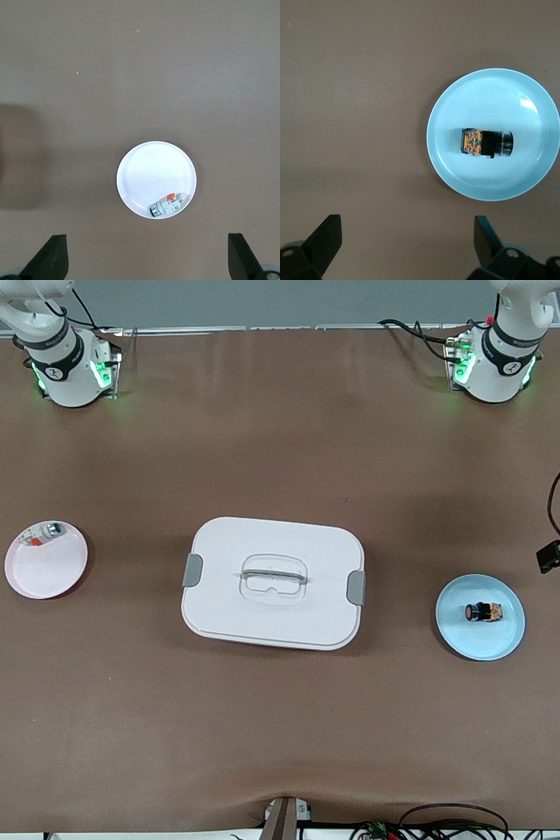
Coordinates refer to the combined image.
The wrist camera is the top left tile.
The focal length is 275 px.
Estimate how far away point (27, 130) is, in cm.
64.2
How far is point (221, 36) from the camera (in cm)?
60.8
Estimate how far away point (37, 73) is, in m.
0.627
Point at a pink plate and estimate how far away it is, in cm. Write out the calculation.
Position in the image: (149, 170)
Edges: (117, 180), (196, 180)
Span in the image = 196 - 117 = 79 px
Physical span ≈ 18.3 cm
Distance from the camera = focal length * physical span / span in the image = 275 * 18.3 / 79 = 63.7 cm
